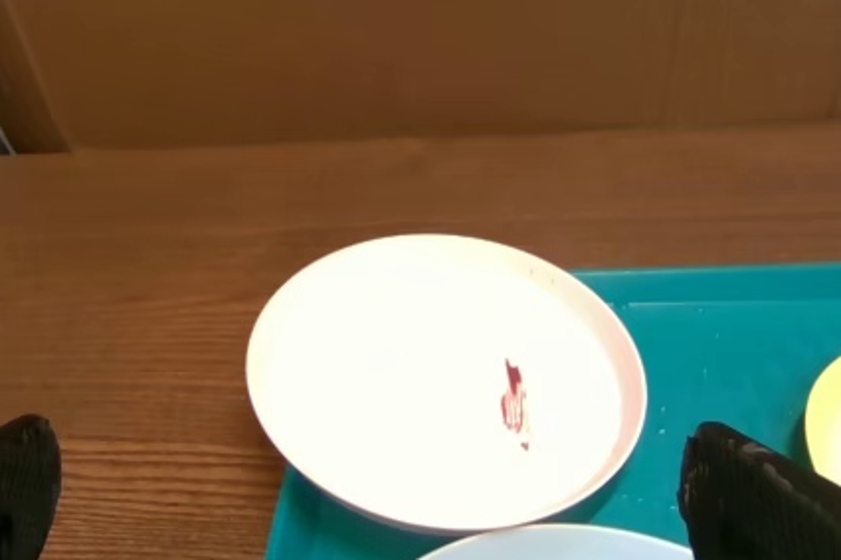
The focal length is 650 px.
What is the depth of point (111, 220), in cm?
52.8
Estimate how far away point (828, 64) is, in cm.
53.5
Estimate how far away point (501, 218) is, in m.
0.472
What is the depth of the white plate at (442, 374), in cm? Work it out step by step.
Real size ≈ 18.0 cm
Edges: (247, 350), (643, 416)
Apparent size = √((643 − 247)² + (416 − 350)²) = 401 px
Depth = focal length × real size ÷ apparent size = 650 × 18.0 ÷ 401 = 29.2 cm
